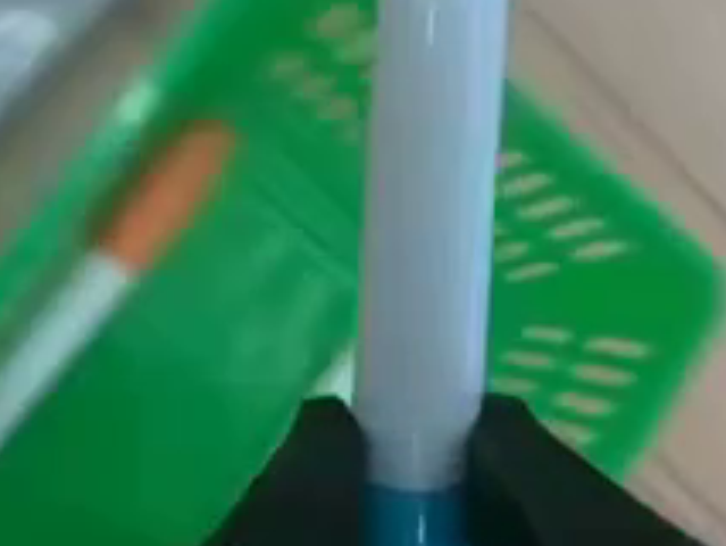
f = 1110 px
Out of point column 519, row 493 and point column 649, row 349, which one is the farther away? Point column 649, row 349.
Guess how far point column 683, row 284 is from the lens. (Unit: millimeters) ~214 millimetres.
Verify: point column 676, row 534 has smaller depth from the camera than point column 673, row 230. Yes.
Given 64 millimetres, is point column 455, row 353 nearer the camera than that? No.
